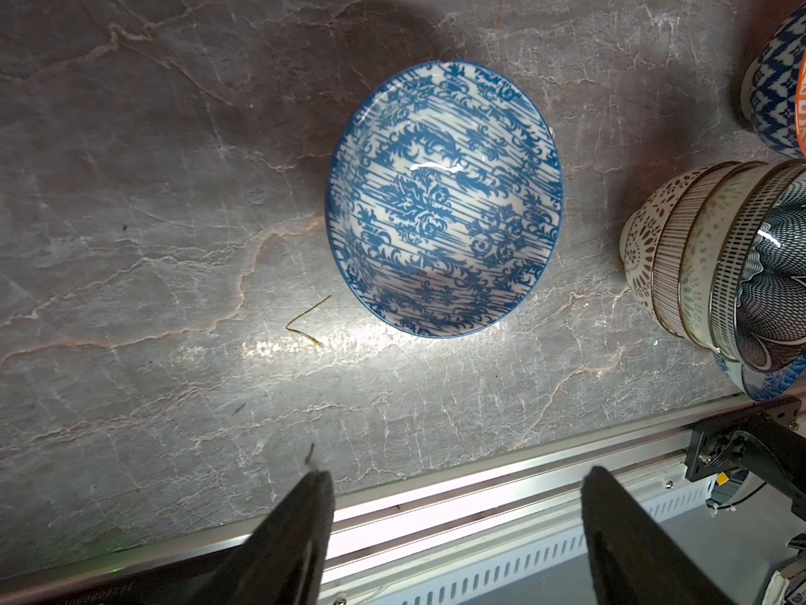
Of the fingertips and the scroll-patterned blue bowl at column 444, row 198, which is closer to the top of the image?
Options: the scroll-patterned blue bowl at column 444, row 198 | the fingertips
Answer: the scroll-patterned blue bowl at column 444, row 198
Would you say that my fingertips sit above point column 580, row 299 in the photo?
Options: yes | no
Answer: no
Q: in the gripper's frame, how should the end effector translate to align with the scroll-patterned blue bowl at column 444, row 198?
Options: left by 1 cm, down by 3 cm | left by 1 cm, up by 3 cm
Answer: left by 1 cm, up by 3 cm
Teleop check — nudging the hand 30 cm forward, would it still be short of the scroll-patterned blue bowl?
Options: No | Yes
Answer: No
